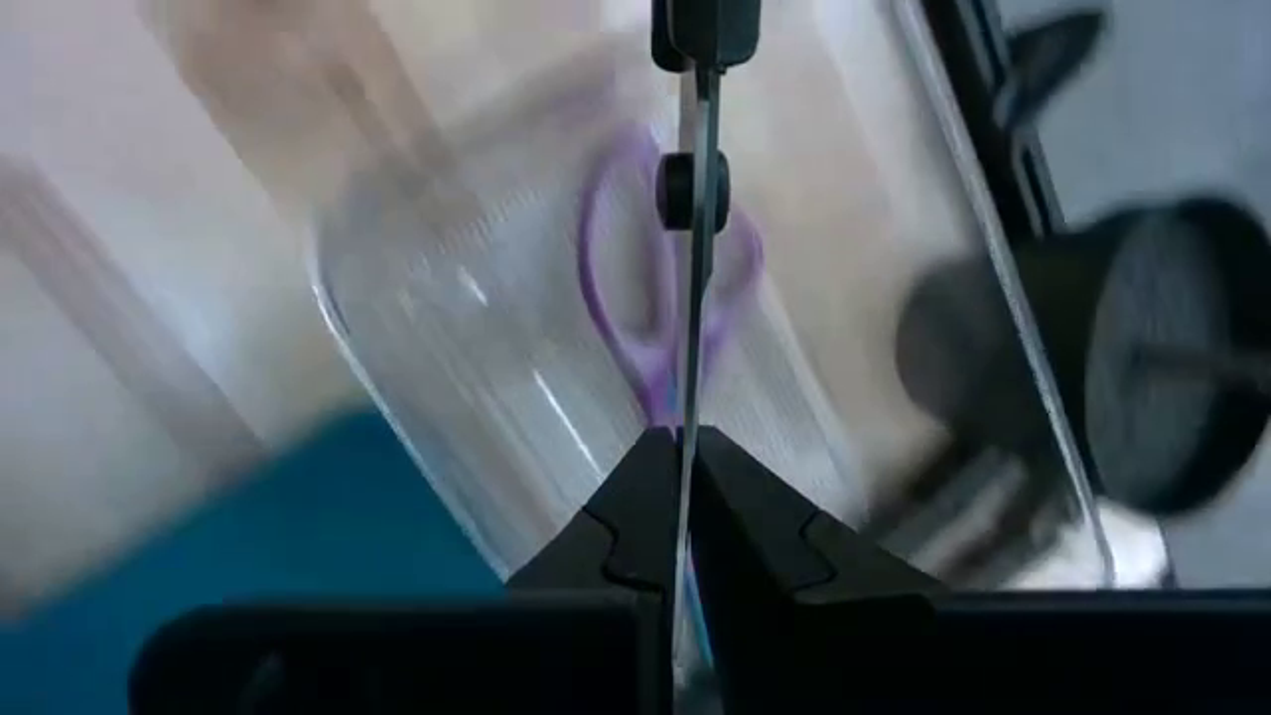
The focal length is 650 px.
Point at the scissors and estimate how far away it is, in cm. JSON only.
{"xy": [646, 354], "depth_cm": 24.8}
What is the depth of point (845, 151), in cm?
28.1
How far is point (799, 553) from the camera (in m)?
0.07
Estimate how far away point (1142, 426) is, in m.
0.24
